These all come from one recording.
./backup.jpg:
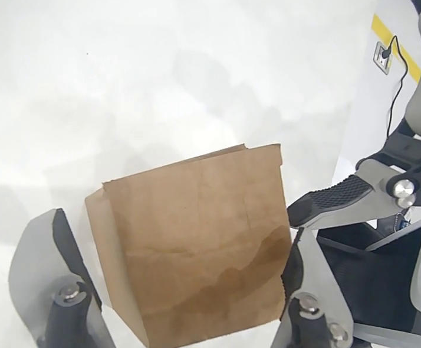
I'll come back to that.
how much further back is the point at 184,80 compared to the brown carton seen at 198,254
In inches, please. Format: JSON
{"answer_in": 4.8}
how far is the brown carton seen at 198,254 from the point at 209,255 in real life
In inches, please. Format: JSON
{"answer_in": 0.2}
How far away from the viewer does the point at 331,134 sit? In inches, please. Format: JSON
{"answer_in": 12.8}
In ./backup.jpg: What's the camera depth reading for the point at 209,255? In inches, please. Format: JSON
{"answer_in": 4.7}
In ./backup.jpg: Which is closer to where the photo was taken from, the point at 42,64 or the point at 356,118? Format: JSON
{"answer": "point at 42,64"}
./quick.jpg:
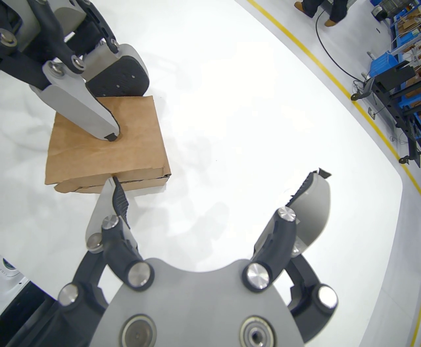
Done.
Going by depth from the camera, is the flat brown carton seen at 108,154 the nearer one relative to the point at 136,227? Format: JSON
{"answer": true}
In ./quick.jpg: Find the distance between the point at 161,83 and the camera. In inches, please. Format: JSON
{"answer_in": 9.8}
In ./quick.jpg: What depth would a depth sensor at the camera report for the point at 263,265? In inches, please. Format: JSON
{"answer_in": 2.4}
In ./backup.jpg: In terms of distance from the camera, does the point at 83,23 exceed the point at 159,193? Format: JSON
{"answer": true}
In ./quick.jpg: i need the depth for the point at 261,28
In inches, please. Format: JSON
{"answer_in": 13.1}
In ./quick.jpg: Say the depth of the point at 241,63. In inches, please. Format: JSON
{"answer_in": 11.8}
